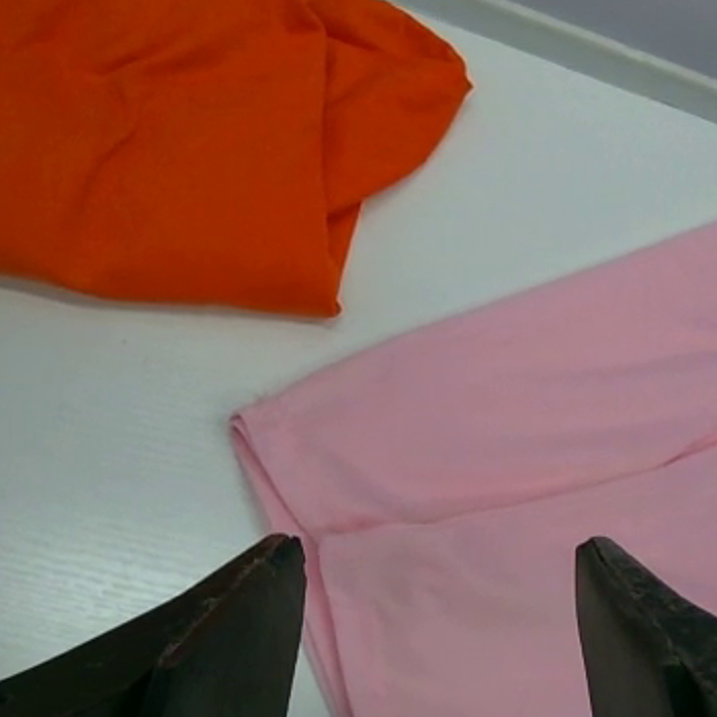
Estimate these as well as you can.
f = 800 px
Identify whether the orange t-shirt seen at column 136, row 130 is left or right of the gripper in the image.
left
If the hand keeps moving straight where it points, how far until the fingertips are level with the orange t-shirt seen at column 136, row 130 (millimetres)? Number only.
265
